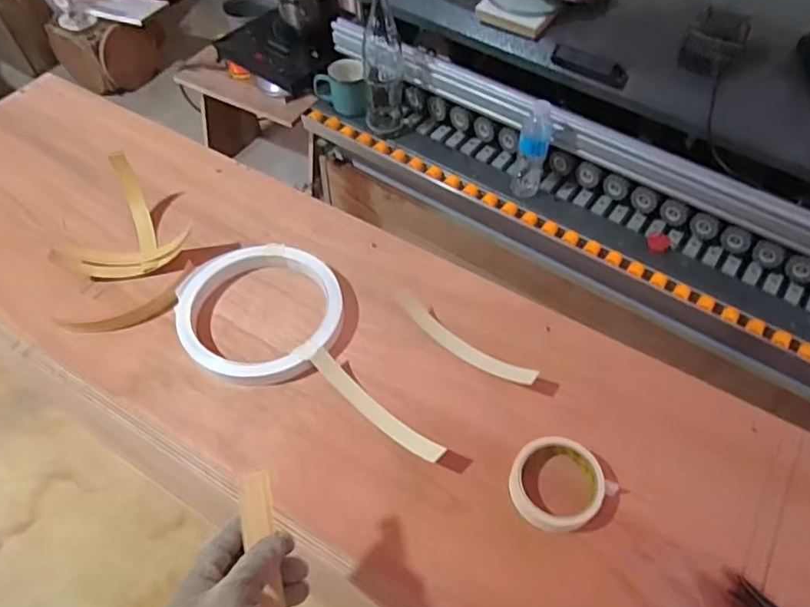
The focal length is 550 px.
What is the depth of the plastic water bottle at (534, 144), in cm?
105.4
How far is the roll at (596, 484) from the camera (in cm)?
57.5
